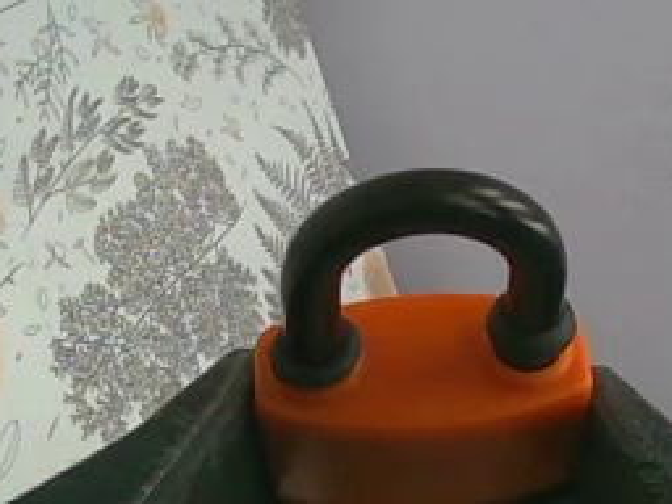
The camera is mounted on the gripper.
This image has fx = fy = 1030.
**Question:** Please verify whether the lens is less than 10 in from the surface at (552, 132). Return JSON.
**Answer:** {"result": false}

**Question:** What depth would a depth sensor at the camera report for the orange-and-black padlock near (423, 400), in inches? Return JSON.
**Answer:** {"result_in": 4.8}

**Question:** Estimate the real-world distance between the orange-and-black padlock near (423, 400) and the surface at (452, 353). (Unit: inches) Return JSON.
**Answer:** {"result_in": 0.3}

**Question:** If I drew a straight line from the surface at (276, 14) to the surface at (531, 261), how long would it be, in inches? Return JSON.
**Answer:** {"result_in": 18.0}

